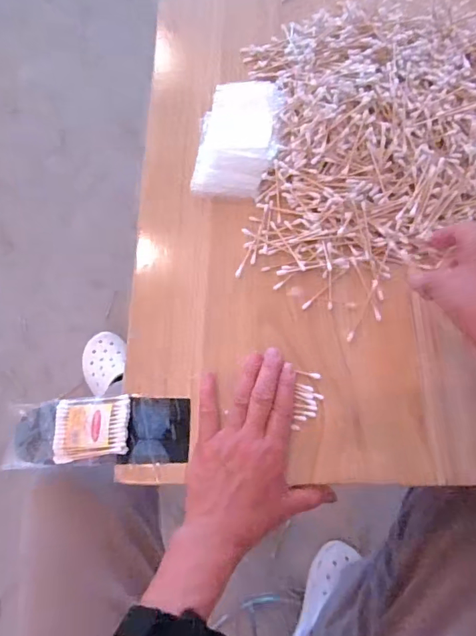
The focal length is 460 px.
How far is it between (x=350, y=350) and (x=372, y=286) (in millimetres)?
73

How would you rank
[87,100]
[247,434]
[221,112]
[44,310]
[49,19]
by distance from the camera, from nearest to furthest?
[247,434] < [221,112] < [44,310] < [87,100] < [49,19]

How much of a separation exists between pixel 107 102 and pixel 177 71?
0.797 m

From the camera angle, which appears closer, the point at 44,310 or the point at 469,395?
the point at 469,395

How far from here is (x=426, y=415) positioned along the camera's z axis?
0.437 m

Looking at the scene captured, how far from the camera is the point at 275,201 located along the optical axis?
0.518 metres

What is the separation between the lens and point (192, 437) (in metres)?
0.430

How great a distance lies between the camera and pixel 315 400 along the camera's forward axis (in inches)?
17.24

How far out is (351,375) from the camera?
0.453 meters

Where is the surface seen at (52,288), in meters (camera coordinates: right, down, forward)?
(-0.432, -0.068, 1.061)

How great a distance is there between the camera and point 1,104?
4.287ft

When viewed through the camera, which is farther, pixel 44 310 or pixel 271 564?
pixel 44 310

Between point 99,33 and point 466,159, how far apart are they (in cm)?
128.2

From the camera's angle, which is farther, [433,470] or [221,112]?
[221,112]

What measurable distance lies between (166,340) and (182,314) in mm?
31

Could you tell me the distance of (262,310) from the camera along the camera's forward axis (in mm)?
477

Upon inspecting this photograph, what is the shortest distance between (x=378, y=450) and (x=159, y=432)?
0.674 feet

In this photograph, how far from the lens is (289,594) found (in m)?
0.835

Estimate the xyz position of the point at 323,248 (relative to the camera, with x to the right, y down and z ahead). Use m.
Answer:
(0.092, -0.074, 0.489)

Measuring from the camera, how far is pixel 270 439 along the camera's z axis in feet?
1.337

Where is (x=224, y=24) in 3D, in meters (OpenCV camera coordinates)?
(-0.019, -0.404, 0.627)

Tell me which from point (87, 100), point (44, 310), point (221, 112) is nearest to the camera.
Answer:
point (221, 112)

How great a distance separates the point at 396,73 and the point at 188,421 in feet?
1.493
